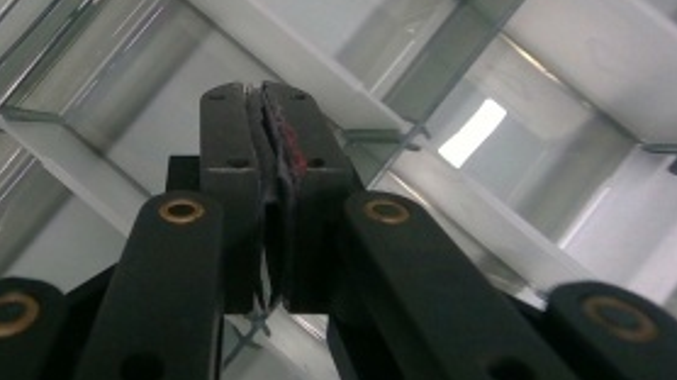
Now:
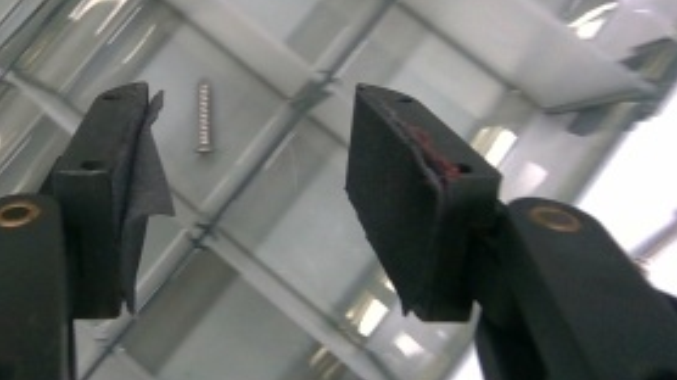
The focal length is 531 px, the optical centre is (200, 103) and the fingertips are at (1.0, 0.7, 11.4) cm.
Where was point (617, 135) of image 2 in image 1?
out of view
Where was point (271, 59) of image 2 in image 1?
[319, 77]
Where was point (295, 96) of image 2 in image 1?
[348, 124]
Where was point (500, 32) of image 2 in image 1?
[612, 55]
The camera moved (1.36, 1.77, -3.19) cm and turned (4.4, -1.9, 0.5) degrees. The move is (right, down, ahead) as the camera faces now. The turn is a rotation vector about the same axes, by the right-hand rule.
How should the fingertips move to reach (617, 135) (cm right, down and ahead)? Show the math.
Same point in image 1: out of view, so can't triangulate
Estimated depth ≈ 13.1 cm
Right of the camera = (x - centre x) * depth / focal length = (617 - 200) * 13.1 / 531 = 10.3 cm
Down from the camera = (y - centre y) * depth / focal length = (135 - 103) * 13.1 / 531 = 0.8 cm
From the fingertips = (right, down, depth) - fingertips = (10.3, 0.8, 13.1) - (1.0, 0.7, 11.4) = (9.3, 0.1, 1.7) cm
Is that point where the fingertips would close? no
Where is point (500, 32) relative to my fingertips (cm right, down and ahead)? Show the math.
Same point in image 1: (612, 55)
Lens distortion: small
Without the rotation = (612, 55) rotated by (-4.4, 1.9, -0.5) degrees = (639, 91)
Parallax in x = 639 - 500 = 139 px
Pixels from centre = 639 - 200 = 439 px
Depth = (focal length * move right - pixels from centre * move ahead) / parallax = (531 * 1.36 - 439 * (-3.19)) / 139 = (722.16 - (-1400.41)) / 139 = 2122.57 / 139 = 15.3 cm
Right of the camera = (x - centre x) * depth / focal length = (500 - 200) * 15.3 / 531 = 8.6 cm
Down from the camera = (y - centre y) * depth / focal length = (32 - 103) * 15.3 / 531 = -2.0 cm
From the fingertips = (right, down, depth) - fingertips = (8.6, -2.0, 15.3) - (1.0, 0.7, 11.4) = (7.6, -2.7, 3.9) cm
Is that point where the fingertips would close? no
